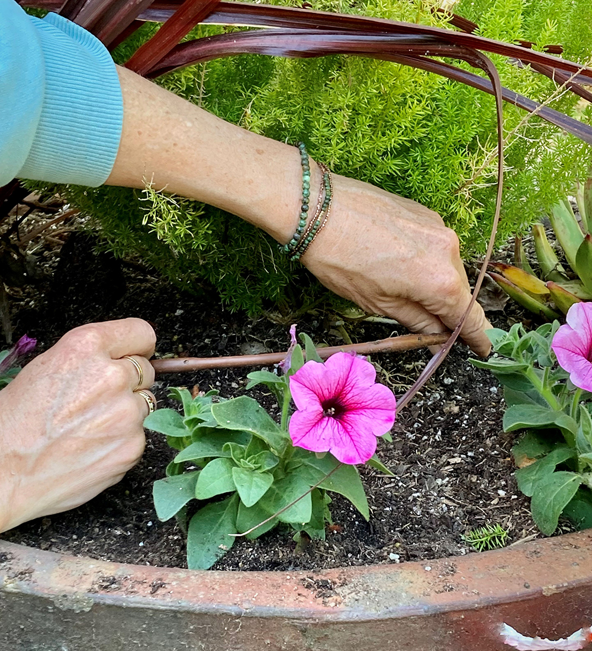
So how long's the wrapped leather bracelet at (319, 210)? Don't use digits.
Sixty-four millimetres
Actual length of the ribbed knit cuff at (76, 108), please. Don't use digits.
Ninety-nine millimetres
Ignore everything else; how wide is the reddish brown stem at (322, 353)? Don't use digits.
Eight millimetres
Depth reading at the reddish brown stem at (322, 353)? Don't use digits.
Six hundred forty millimetres
